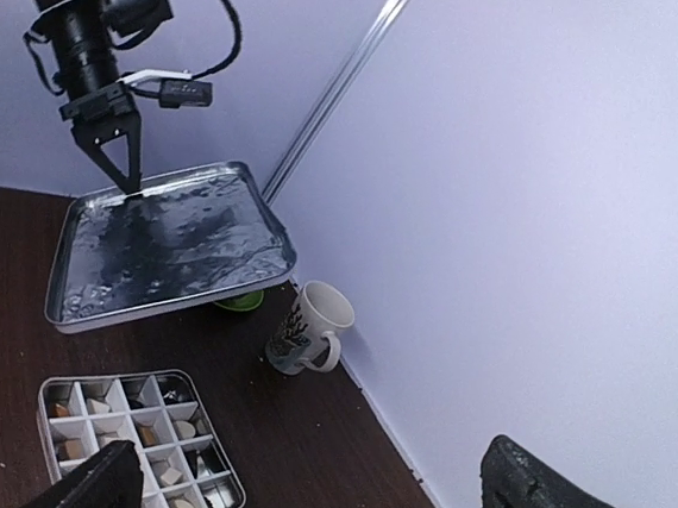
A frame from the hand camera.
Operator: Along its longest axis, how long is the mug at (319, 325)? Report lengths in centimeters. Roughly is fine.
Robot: Looks like 15 centimeters.
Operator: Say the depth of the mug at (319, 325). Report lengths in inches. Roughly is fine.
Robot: 22 inches or so.
